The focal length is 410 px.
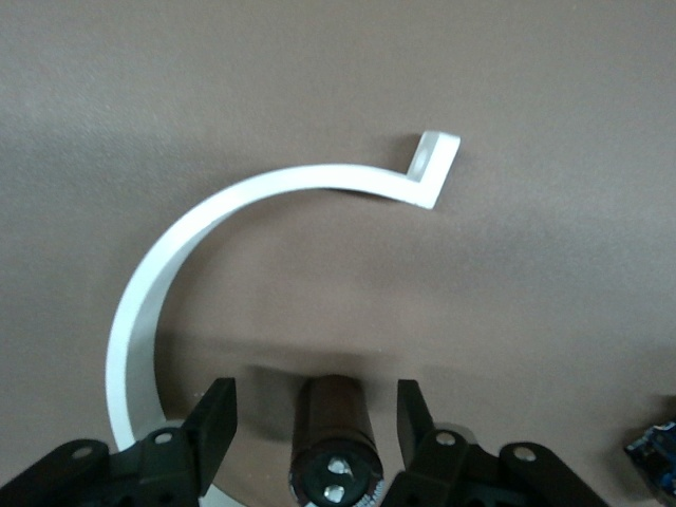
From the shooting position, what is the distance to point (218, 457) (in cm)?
13.5

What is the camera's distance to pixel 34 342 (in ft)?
0.525

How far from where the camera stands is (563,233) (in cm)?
16.3

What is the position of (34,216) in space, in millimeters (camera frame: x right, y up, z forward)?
(-115, 16, 152)

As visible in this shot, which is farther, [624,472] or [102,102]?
[624,472]

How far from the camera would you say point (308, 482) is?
0.122 m

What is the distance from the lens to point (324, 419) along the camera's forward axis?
0.450 ft

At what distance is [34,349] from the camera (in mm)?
161

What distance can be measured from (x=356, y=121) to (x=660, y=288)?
0.144 meters

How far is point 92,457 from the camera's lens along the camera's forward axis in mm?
102

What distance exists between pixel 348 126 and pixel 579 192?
0.095 metres

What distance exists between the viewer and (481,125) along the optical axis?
15.5 centimetres

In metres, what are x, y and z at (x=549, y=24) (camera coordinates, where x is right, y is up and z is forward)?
(0.077, 0.086, 0.150)

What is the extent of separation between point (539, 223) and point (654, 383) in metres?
0.090

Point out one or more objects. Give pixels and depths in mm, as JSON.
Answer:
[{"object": "capacitor", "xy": [336, 433], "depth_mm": 129}, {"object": "large white bracket", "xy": [250, 190], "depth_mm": 131}]

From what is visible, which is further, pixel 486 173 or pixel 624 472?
pixel 624 472

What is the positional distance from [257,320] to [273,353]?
1.5 centimetres
